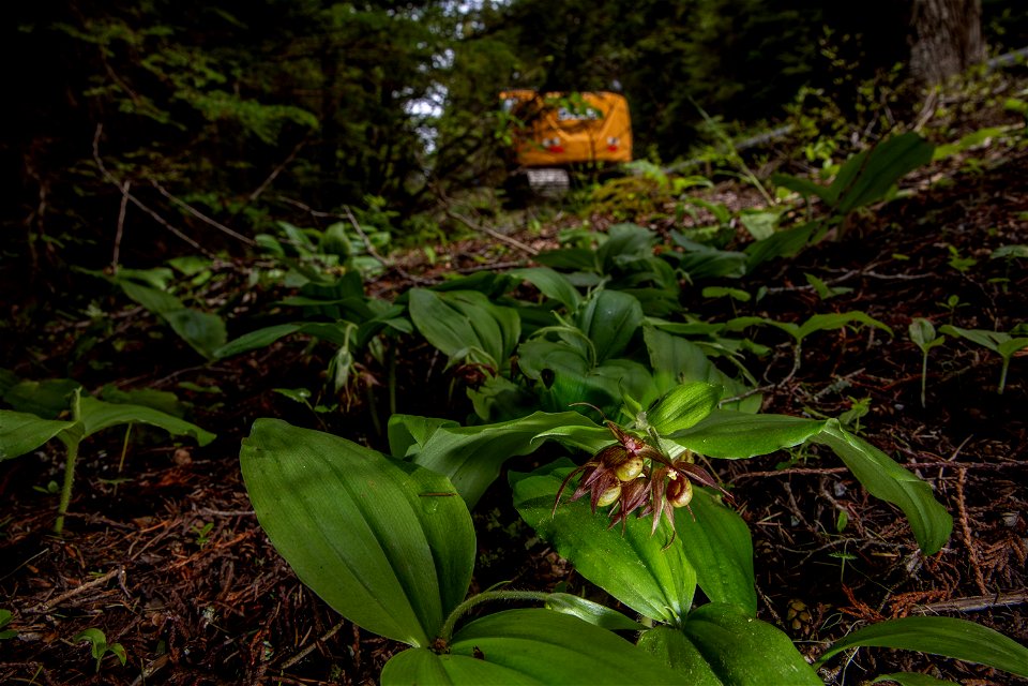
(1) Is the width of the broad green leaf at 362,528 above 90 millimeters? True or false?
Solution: false
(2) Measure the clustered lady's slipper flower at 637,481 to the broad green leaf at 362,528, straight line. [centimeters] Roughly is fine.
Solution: 11 centimeters
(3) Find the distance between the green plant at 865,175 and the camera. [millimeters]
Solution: 520 millimeters
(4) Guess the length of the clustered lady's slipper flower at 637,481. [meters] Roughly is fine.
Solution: 0.06 meters
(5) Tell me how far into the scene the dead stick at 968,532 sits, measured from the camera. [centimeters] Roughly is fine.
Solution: 27 centimeters
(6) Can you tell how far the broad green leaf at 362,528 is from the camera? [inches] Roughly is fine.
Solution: 9 inches
